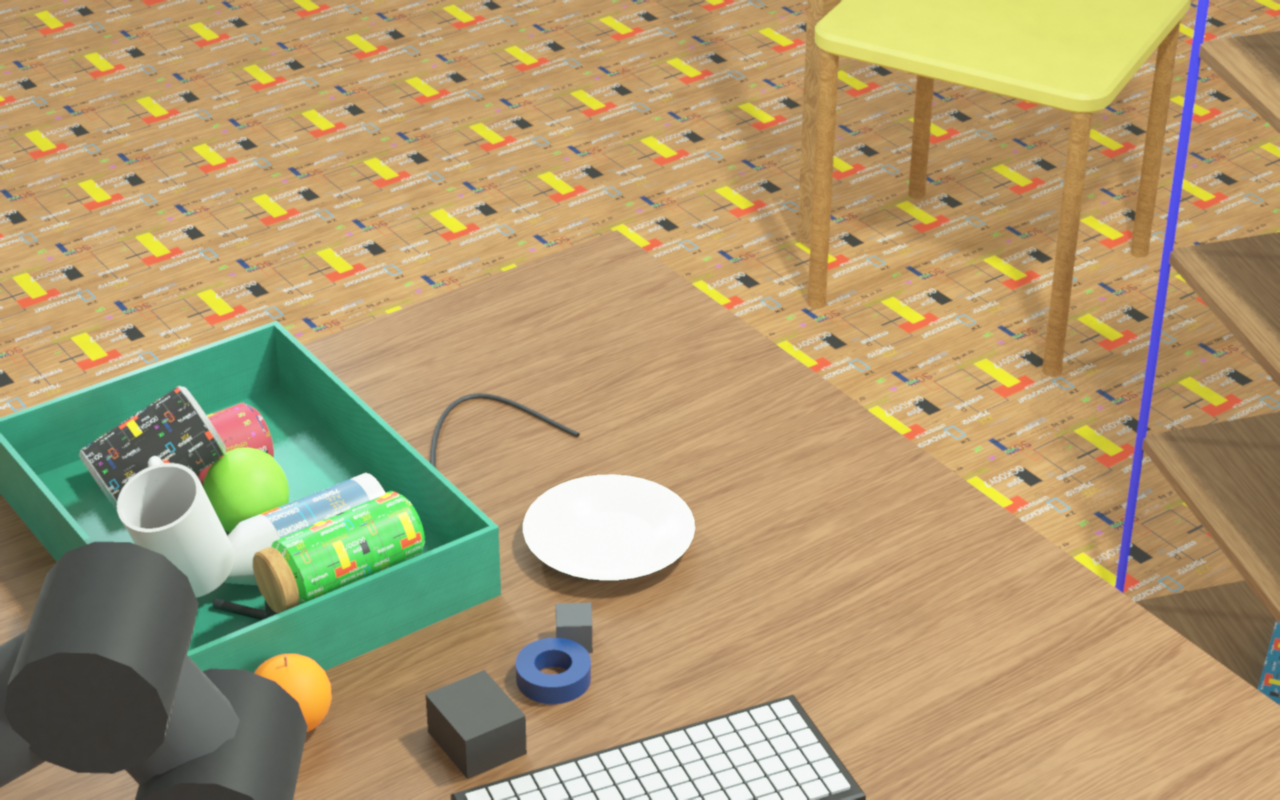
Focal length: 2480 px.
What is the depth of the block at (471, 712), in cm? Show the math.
True span: about 7.7 cm
Edge pixels: (458, 680), (495, 767)
Span in the image = sqrt((495 - 458)^2 + (767 - 680)^2) = 95 px
Distance = focal length * true span / span in the image = 2480 * 7.7 / 95 = 201.0 cm
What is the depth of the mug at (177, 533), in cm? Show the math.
True span: about 11.7 cm
Edge pixels: (143, 470), (209, 591)
Span in the image = sqrt((209 - 143)^2 + (591 - 470)^2) = 138 px
Distance = focal length * true span / span in the image = 2480 * 11.7 / 138 = 210.3 cm
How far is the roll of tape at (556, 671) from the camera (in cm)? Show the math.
True span: about 6.2 cm
Edge pixels: (516, 671), (590, 671)
Span in the image = 590 - 516 = 74 px
Distance = focal length * true span / span in the image = 2480 * 6.2 / 74 = 207.8 cm
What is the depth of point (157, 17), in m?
4.580
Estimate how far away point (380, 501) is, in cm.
211.6
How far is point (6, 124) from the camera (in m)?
4.239
